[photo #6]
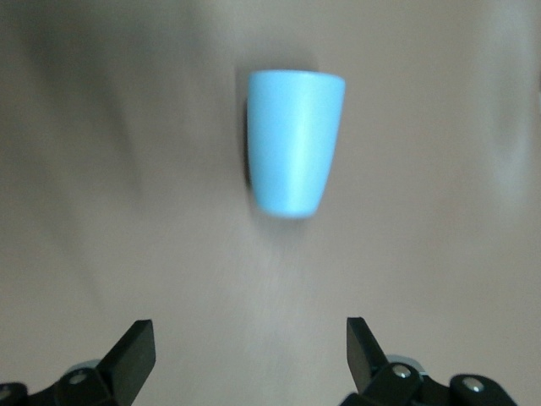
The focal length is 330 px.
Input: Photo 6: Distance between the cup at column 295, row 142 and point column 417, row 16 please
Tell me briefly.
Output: About 18.7 cm apart.
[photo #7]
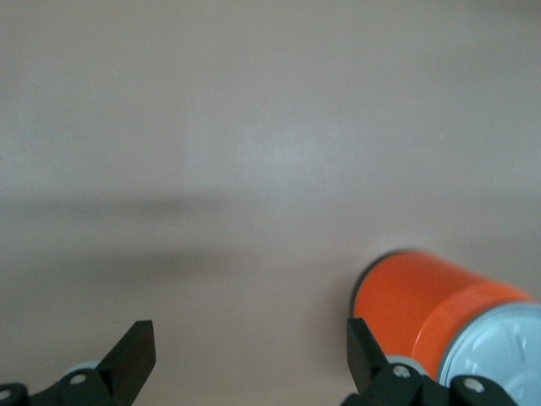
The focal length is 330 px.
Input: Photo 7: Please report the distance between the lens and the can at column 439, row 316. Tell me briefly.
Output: Depth: 34.0 cm.
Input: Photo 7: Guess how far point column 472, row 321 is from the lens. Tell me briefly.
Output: Its depth is about 31.6 cm.
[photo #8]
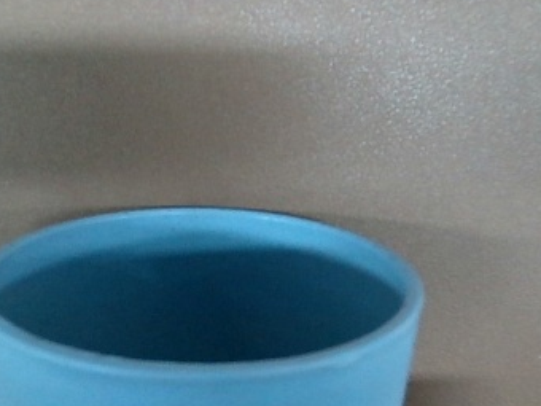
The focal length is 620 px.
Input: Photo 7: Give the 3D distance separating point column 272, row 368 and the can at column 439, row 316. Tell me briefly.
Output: 27.3 cm or so.
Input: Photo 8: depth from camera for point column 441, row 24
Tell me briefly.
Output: I'd estimate 13.5 cm.
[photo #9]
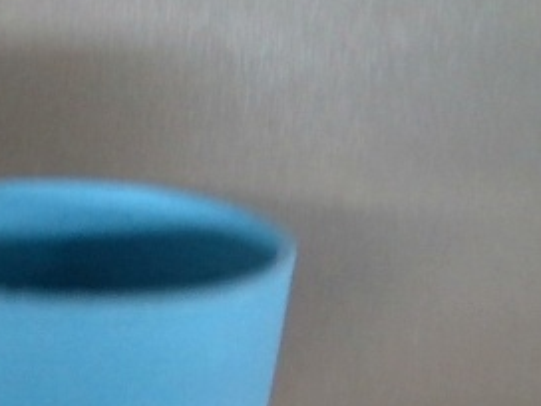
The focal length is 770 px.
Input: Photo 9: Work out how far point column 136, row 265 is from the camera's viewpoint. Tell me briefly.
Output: Its depth is about 14.8 cm.
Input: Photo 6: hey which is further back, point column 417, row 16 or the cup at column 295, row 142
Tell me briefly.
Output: Point column 417, row 16 sits farther back.
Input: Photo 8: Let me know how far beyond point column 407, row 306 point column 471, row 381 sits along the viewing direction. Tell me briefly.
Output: That's about 3.4 cm.
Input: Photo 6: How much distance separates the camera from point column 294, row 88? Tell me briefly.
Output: 23.0 cm from the camera.
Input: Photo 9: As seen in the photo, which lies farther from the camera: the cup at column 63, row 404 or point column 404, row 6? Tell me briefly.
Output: Point column 404, row 6 is the more distant one.
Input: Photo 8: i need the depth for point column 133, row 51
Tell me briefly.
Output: Point column 133, row 51 sits about 13.2 cm away.
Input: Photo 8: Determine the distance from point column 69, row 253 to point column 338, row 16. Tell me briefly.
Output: About 7.8 cm apart.
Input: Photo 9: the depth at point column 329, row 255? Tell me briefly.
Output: About 17.3 cm from the camera.
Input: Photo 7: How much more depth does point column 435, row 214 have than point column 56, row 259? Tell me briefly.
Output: 6.9 cm, approximately.
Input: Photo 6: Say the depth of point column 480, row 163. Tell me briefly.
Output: 34.1 cm from the camera.
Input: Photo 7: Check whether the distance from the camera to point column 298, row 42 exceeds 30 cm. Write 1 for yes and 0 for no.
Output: 1
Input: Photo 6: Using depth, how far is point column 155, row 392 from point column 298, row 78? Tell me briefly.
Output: About 31.5 cm apart.
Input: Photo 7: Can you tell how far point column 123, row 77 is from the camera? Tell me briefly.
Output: I'd say 43.7 cm.
